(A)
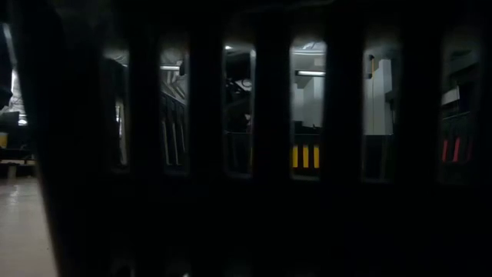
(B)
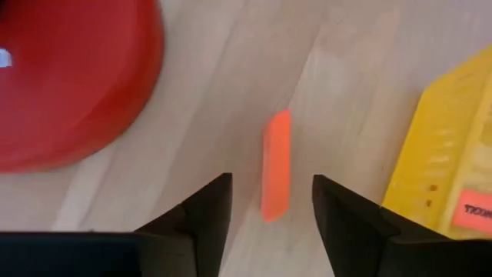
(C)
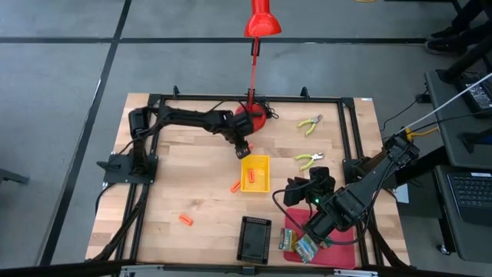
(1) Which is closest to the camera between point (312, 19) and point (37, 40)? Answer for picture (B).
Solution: point (37, 40)
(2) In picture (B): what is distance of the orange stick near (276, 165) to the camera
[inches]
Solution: 5.5 inches
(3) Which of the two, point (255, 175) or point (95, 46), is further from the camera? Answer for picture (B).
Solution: point (255, 175)
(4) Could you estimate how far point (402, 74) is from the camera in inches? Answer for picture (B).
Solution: 6.3 inches
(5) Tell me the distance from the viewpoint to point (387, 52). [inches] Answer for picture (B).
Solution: 6.3 inches
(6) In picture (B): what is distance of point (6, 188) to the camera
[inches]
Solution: 5.2 inches
